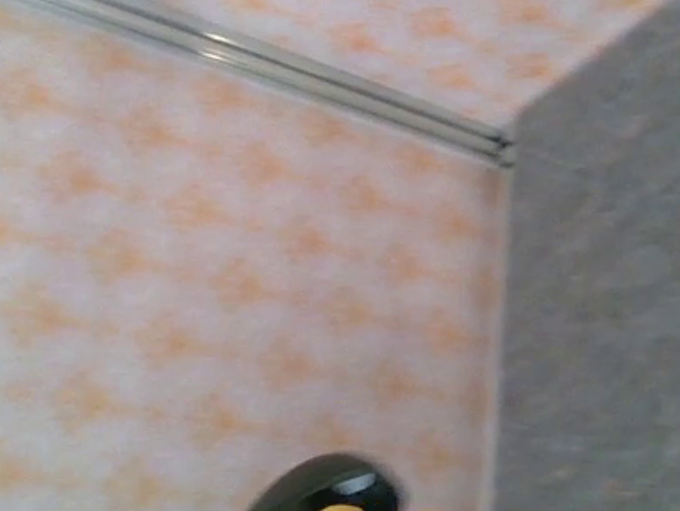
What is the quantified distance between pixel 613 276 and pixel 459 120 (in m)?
0.348

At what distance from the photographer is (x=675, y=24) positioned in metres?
0.607

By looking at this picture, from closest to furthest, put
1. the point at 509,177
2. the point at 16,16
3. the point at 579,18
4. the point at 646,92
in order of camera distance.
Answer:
the point at 646,92, the point at 579,18, the point at 16,16, the point at 509,177

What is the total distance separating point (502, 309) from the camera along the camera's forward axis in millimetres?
765

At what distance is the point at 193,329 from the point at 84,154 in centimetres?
20.8

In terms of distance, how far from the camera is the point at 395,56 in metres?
0.792

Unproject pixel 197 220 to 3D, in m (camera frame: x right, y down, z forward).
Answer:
(-0.149, -0.036, 0.755)

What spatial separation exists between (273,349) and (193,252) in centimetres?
13.1

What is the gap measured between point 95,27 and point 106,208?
0.200 m

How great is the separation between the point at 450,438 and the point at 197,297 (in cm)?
32.8

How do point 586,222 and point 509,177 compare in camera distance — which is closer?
point 586,222

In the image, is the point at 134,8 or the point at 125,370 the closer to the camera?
the point at 125,370

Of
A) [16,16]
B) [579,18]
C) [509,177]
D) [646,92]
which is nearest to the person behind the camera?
[646,92]

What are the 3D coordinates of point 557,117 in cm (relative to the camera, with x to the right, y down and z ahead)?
(23.9, -15.1, 75.3)

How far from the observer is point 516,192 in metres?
0.797

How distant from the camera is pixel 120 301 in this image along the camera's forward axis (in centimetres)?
70.5

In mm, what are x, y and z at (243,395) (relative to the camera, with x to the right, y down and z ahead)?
(-98, 145, 723)

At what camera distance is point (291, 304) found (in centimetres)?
76.8

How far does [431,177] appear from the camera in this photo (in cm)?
87.9

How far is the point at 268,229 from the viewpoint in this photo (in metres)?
0.781

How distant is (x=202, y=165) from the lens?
2.537ft

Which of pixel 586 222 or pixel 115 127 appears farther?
pixel 115 127

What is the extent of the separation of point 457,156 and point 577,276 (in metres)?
0.301
